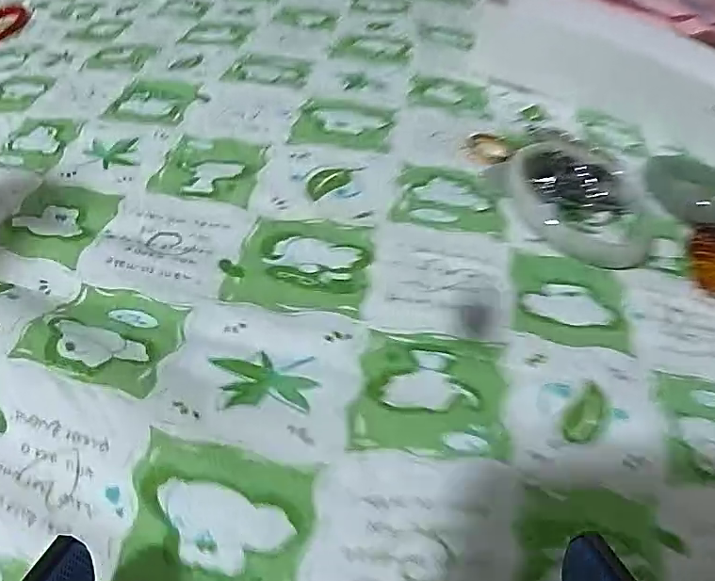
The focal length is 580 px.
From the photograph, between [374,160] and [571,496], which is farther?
[374,160]

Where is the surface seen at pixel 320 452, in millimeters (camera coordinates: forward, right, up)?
(141, -9, -40)

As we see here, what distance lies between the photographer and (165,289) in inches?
6.91

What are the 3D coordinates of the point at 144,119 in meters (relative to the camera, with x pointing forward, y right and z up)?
(0.251, -0.098, 0.083)

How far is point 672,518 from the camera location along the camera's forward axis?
134mm

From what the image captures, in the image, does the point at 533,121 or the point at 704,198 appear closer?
the point at 704,198

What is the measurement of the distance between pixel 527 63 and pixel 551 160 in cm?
9.9

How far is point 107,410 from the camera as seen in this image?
0.450ft

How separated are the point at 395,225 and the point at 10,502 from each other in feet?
0.505

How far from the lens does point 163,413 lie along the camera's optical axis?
5.52 inches

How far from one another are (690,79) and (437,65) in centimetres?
14.6

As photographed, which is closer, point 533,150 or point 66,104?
point 533,150

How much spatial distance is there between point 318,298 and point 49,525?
0.103m

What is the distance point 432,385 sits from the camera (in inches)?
6.27

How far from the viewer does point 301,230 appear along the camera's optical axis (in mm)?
202

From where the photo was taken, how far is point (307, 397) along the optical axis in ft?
0.499

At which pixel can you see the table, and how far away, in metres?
[235, 302], 0.175 metres

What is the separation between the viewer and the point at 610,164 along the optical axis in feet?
0.799
